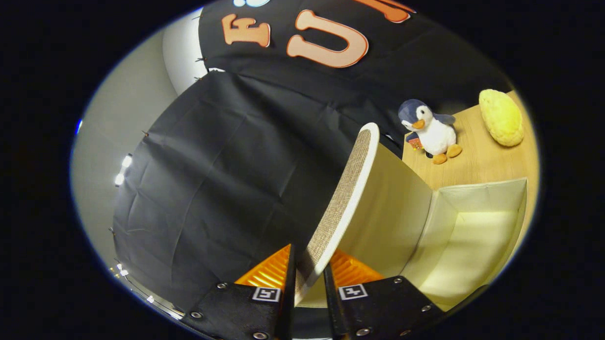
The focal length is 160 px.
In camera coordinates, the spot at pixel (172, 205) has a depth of 55.9 centimeters.
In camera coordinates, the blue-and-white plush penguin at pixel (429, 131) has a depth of 32.5 centimeters.
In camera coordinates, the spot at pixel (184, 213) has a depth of 56.4 centimeters.
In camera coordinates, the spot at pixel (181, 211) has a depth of 56.2 centimeters.
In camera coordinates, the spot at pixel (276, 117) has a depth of 83.0 centimeters.
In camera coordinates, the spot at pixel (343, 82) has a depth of 65.6 centimeters.
